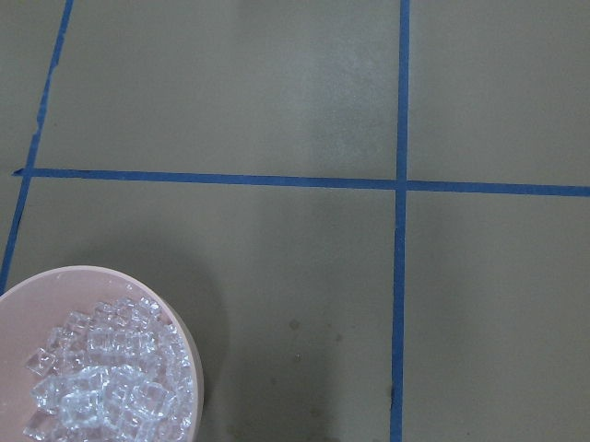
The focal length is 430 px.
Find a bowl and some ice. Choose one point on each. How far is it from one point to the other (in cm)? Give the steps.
Bowl: pixel (38, 304), depth ≈ 36.5 cm
Ice: pixel (41, 361), depth ≈ 38.2 cm
Difference in the image plane ≈ 5.5 cm
Depth difference = 38.2 - 36.5 = 1.7 cm
Total distance = sqrt(difference in the image plane^2 + depth difference^2) = sqrt(5.5^2 + 1.7^2) = 5.8 cm
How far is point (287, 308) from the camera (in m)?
0.41
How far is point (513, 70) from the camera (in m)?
0.44
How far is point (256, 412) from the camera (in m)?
0.39
